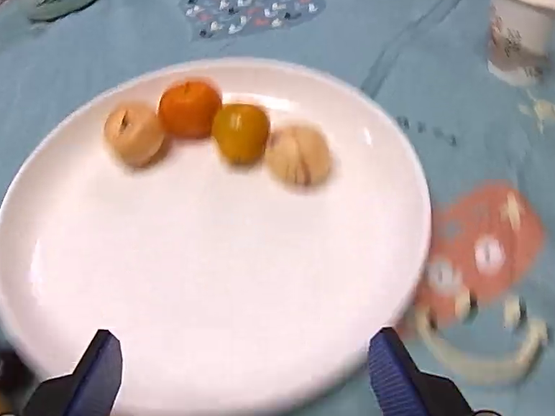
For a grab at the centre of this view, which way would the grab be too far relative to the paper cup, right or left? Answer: left
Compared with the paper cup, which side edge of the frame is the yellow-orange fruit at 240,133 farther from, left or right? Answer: right
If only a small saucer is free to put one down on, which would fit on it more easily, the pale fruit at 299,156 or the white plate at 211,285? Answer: the pale fruit
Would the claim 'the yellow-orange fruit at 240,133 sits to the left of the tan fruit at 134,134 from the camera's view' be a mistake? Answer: yes
